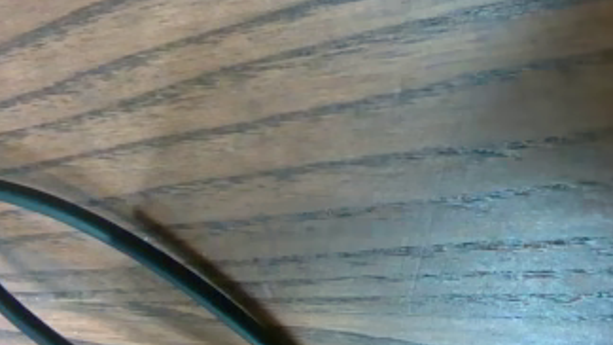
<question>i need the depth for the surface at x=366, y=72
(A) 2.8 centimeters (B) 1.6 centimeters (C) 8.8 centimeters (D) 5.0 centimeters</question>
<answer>C</answer>
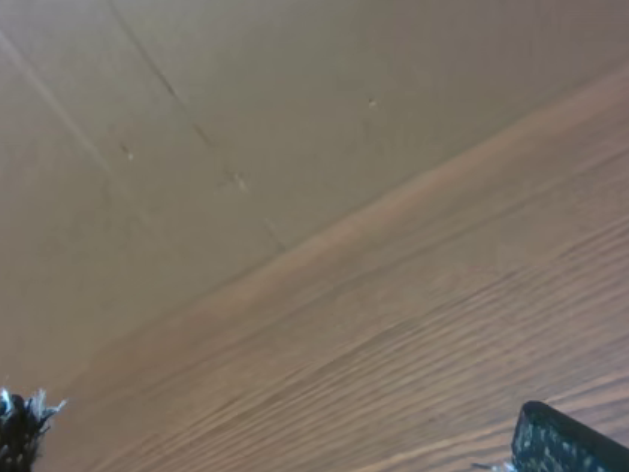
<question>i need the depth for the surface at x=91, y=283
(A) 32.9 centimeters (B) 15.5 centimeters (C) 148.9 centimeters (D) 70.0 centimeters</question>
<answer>D</answer>
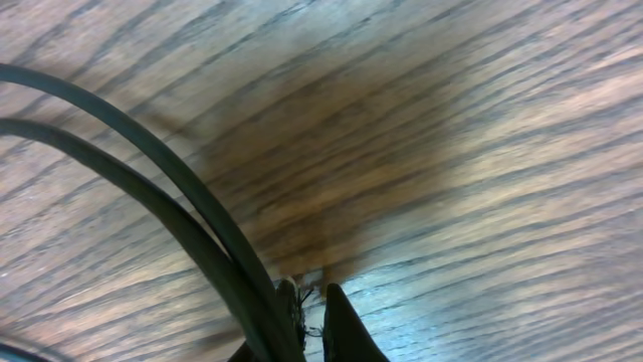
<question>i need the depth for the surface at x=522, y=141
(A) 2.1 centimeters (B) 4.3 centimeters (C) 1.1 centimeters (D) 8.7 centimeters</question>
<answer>D</answer>
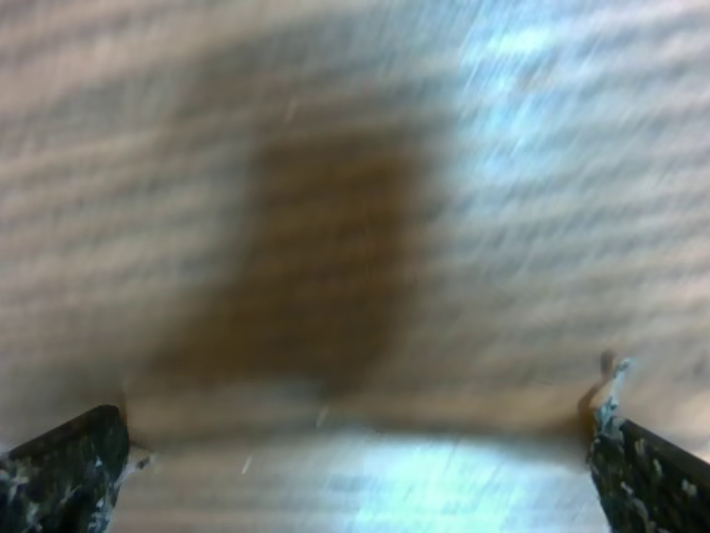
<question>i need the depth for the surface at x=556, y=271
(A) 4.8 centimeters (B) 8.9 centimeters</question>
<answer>B</answer>
